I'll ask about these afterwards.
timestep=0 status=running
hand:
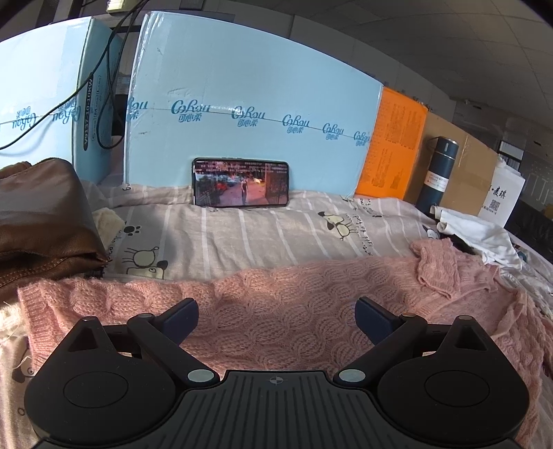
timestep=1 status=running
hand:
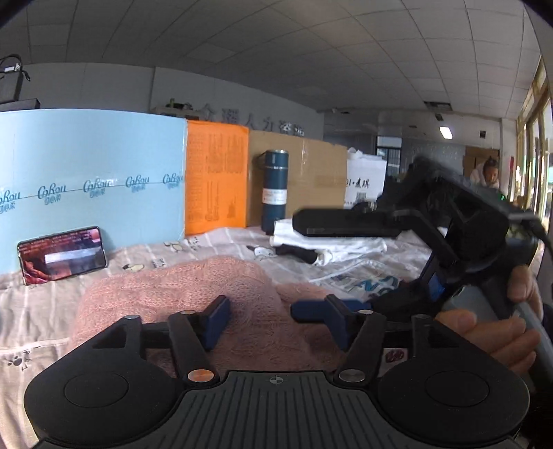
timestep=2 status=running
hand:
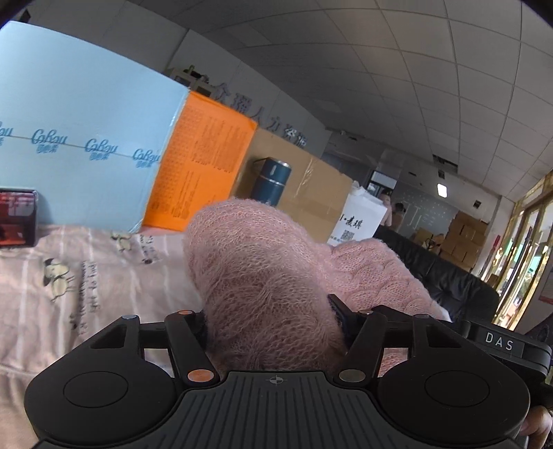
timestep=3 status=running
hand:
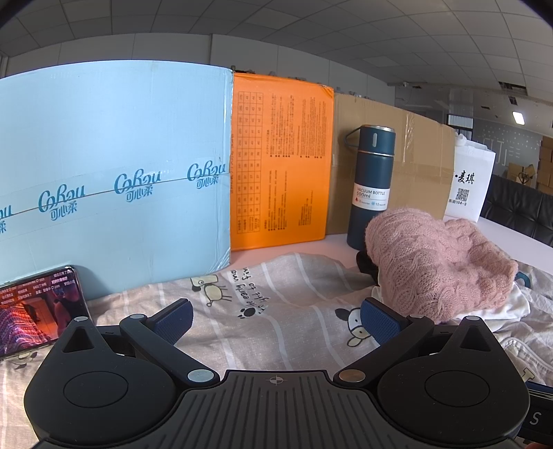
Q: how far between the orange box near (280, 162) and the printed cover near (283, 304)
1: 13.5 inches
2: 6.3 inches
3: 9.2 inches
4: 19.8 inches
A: 3
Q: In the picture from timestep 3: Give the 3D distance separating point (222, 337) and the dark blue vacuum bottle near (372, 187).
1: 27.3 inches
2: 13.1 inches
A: 2
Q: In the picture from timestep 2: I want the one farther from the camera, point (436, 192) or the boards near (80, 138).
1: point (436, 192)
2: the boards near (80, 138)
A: 1
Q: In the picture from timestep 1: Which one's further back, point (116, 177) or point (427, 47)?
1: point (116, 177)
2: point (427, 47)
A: 2
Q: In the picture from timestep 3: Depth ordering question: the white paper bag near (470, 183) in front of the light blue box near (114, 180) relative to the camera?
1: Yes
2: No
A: 2
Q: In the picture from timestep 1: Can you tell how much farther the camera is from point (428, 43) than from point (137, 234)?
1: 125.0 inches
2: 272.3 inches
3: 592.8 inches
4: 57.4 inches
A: 4
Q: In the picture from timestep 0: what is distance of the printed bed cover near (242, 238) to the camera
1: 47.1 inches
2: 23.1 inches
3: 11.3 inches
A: 3
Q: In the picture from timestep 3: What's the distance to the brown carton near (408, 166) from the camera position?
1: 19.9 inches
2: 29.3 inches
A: 1
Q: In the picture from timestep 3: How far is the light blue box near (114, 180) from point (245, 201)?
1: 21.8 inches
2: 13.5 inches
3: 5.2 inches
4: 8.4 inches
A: 4
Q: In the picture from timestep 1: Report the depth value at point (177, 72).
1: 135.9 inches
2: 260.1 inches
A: 1
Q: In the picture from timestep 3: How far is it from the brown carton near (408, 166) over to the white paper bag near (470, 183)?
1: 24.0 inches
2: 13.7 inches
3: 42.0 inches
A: 2
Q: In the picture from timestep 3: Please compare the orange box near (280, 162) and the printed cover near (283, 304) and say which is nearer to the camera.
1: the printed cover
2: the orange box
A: 1
